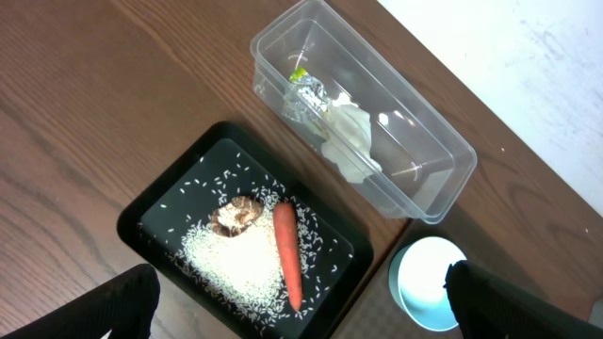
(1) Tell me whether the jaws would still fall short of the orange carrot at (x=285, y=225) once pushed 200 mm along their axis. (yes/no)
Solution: Yes.
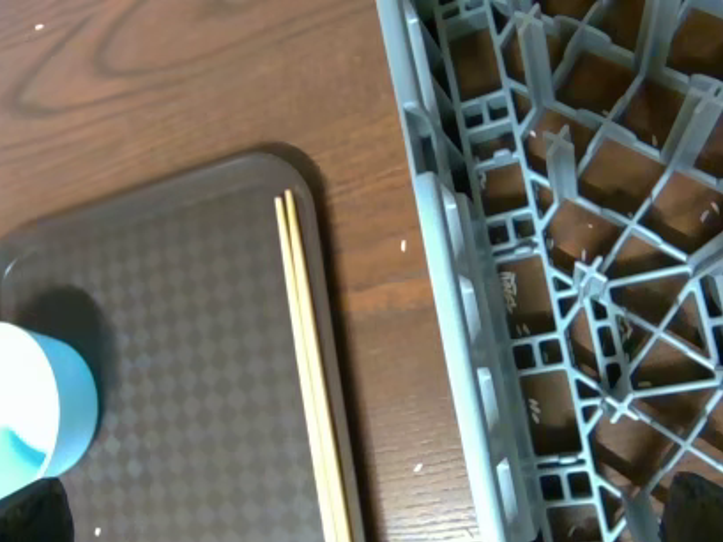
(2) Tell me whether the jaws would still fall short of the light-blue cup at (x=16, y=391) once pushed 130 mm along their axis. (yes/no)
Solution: Yes.
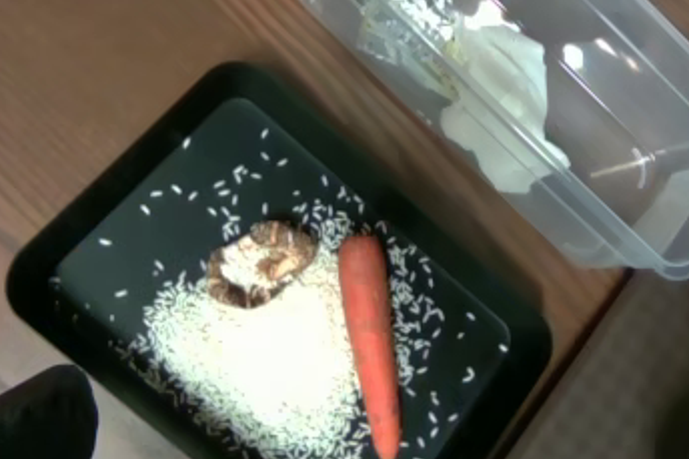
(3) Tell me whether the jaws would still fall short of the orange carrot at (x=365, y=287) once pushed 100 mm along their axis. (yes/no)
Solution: Yes.
